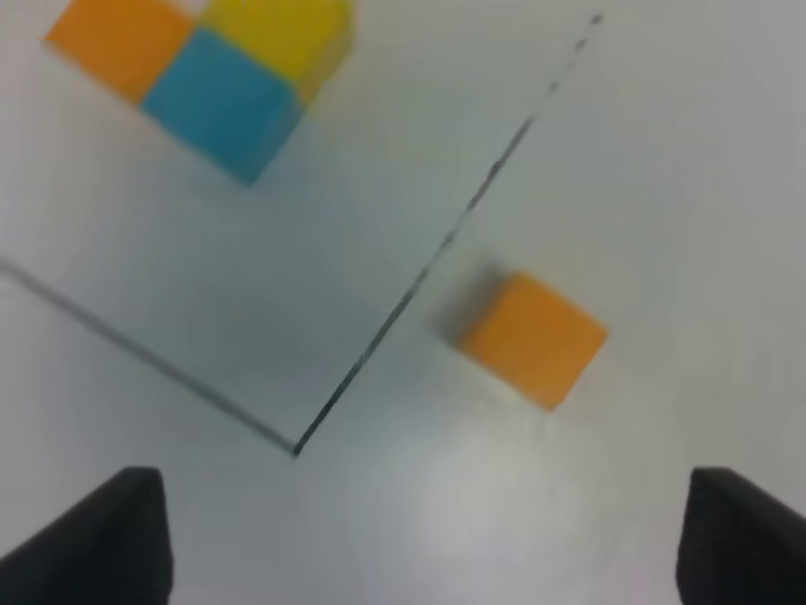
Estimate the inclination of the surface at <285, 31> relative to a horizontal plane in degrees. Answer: 7 degrees
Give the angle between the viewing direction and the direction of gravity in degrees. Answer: 1 degree
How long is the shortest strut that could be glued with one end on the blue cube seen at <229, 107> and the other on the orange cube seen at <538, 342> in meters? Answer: 0.11 meters
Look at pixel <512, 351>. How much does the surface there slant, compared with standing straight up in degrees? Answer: 85 degrees
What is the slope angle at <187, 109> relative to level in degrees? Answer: 10 degrees
